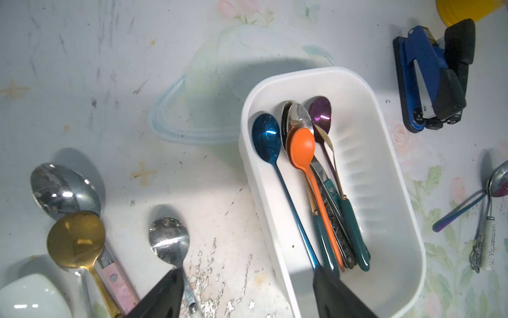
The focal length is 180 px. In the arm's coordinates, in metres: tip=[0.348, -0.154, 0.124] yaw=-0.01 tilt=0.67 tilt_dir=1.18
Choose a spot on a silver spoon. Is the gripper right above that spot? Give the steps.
Silver spoon: at (169, 237)
Where the gripper would land: (221, 230)
Gap right in the picture ≈ -0.053 m
Gap up in the picture ≈ -0.001 m
Picture right, in the arm's axes = (cos(yaw), sin(yaw)) = (cos(-0.01), sin(-0.01)) = (1.000, -0.010)
Picture up, in the arm's axes = (-sin(yaw), cos(yaw)) = (0.010, 1.000)
Move = gap right × picture right + gap up × picture up = -0.053 × (1.000, -0.010) + (-0.001) × (0.010, 1.000) = (-0.053, 0.000) m
Goal = tip + move = (0.348, -0.154) + (-0.053, 0.000) = (0.295, -0.154) m
Distance to move = √((-0.053)² + 0.000²) = 0.053 m
Lined up (within 0.02 m)? 0.053 ≥ 0.02, so no
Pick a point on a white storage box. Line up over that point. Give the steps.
White storage box: at (385, 154)
Where the gripper would land: (221, 230)
Gap right in the picture ≈ 0.173 m
Gap up in the picture ≈ 0.078 m
Picture right, in the arm's axes = (cos(yaw), sin(yaw)) = (cos(-0.01), sin(-0.01)) = (1.000, -0.010)
Picture up, in the arm's axes = (-sin(yaw), cos(yaw)) = (0.010, 1.000)
Move = gap right × picture right + gap up × picture up = 0.173 × (1.000, -0.010) + 0.078 × (0.010, 1.000) = (0.174, 0.076) m
Goal = tip + move = (0.348, -0.154) + (0.174, 0.076) = (0.522, -0.078) m
Distance to move = √(0.174² + 0.076²) = 0.190 m
Lined up to begin with (within 0.02 m)? 0.190 ≥ 0.02, so no
